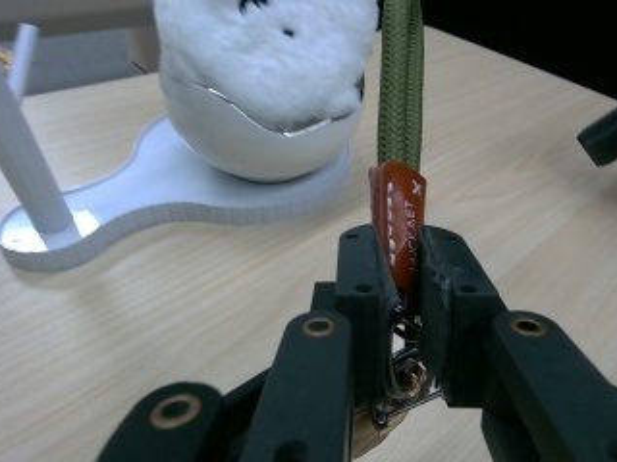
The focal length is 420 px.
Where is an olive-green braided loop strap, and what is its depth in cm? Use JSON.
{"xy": [402, 24], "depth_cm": 13.2}
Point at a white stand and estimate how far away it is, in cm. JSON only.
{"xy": [166, 187], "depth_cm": 28.1}
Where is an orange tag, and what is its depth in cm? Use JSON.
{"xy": [396, 181], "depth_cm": 12.2}
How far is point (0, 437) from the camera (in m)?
0.172
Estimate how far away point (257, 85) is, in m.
0.245
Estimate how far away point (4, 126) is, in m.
0.200
